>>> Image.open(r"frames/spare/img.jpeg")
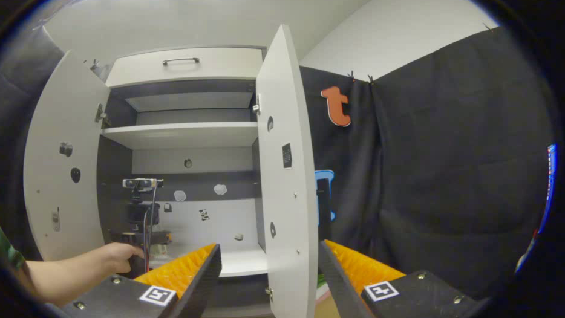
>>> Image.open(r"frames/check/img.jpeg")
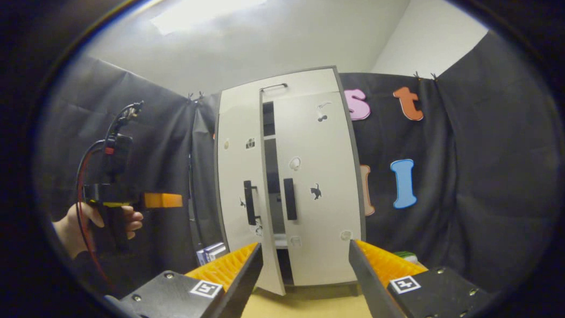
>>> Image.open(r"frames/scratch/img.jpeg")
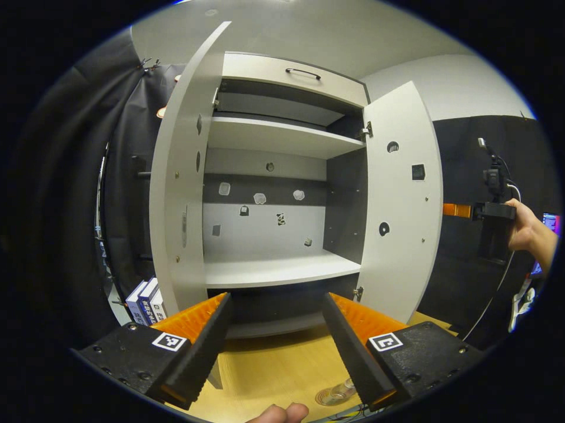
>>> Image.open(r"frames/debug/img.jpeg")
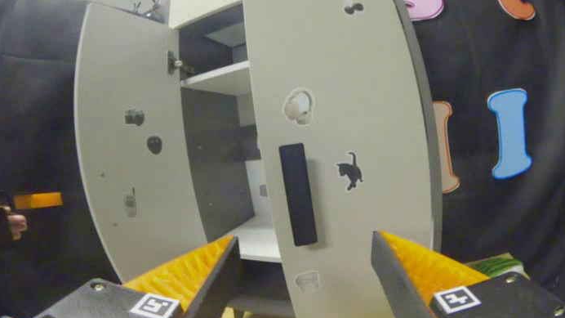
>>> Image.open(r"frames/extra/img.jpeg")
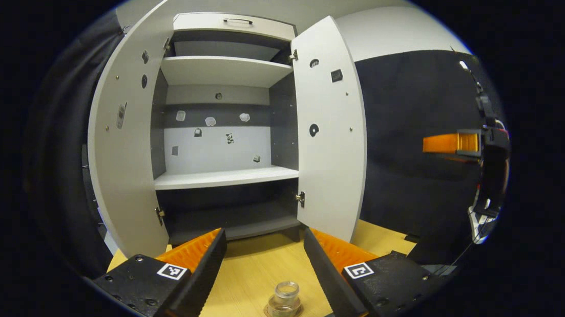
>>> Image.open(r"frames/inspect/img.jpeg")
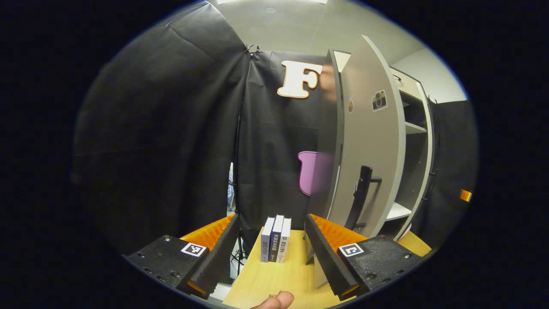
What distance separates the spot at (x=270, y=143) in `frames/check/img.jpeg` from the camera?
0.69 m.
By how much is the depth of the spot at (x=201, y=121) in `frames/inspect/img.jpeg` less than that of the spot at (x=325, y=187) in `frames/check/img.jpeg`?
0.09 m.
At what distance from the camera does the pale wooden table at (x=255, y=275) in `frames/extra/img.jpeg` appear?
0.36 m.
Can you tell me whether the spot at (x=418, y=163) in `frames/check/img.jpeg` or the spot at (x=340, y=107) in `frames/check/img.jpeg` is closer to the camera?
The spot at (x=340, y=107) in `frames/check/img.jpeg`.
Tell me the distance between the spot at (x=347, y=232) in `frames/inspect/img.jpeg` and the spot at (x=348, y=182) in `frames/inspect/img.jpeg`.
0.24 m.
